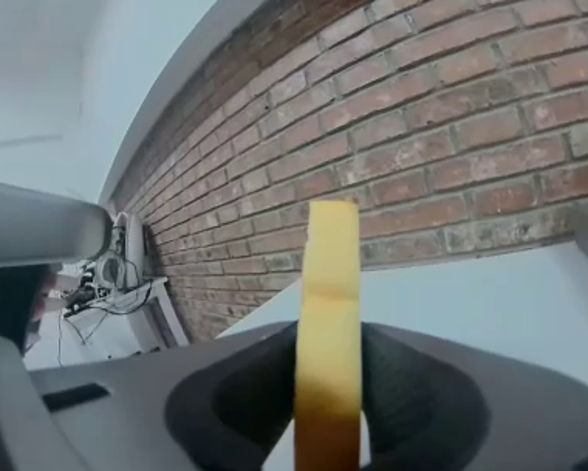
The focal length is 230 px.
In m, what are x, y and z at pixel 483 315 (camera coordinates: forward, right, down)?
(0.207, 0.208, 0.097)

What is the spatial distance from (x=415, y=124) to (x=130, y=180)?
1547mm

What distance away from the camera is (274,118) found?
517mm

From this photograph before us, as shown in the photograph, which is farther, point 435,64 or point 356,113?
point 356,113

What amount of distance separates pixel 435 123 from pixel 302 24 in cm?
37.1

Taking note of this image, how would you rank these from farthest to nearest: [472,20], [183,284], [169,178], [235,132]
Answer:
1. [183,284]
2. [169,178]
3. [235,132]
4. [472,20]

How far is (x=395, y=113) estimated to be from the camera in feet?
1.140

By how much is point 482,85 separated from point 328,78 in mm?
289

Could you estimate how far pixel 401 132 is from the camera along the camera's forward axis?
0.351 meters

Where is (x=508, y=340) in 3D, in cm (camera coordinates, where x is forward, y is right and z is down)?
(15.8, 19.7, 10.8)

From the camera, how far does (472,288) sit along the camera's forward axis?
0.259 meters

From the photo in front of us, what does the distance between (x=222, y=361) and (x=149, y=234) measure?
1443mm

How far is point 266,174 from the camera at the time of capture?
578 mm

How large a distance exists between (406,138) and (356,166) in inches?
4.29

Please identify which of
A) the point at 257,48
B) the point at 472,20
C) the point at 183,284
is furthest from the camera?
the point at 183,284

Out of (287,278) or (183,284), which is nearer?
(287,278)

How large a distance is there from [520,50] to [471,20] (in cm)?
9.6

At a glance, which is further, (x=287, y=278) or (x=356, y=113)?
(x=287, y=278)

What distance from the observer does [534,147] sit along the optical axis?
222 millimetres

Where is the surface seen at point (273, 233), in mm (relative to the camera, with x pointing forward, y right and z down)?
(619, -55, -6)

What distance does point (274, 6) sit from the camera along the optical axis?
0.425m

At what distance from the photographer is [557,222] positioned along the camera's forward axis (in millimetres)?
223

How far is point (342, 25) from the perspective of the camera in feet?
1.152
